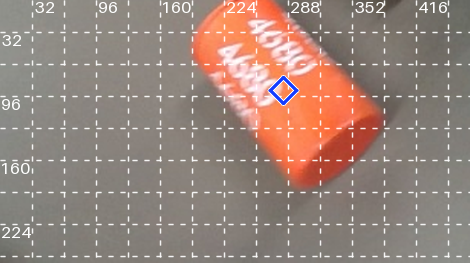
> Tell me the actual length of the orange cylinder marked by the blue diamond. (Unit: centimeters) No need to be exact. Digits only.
9
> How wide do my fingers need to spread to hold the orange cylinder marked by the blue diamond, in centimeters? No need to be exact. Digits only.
5
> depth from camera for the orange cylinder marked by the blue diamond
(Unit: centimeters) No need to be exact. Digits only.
24
